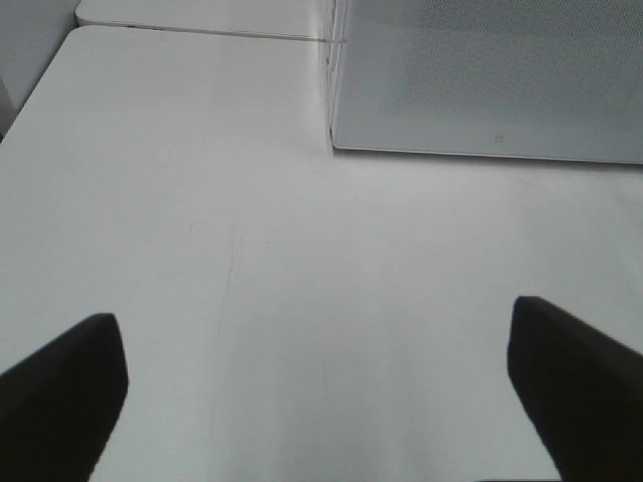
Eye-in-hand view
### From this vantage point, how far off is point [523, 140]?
Roughly 519 mm.

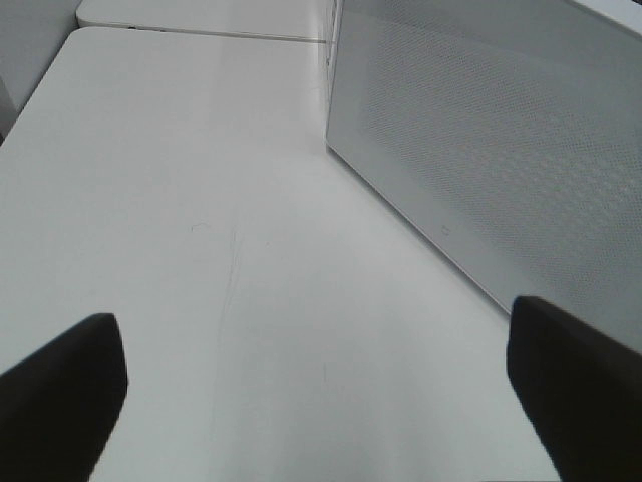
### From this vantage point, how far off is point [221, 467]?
Roughly 327 mm.

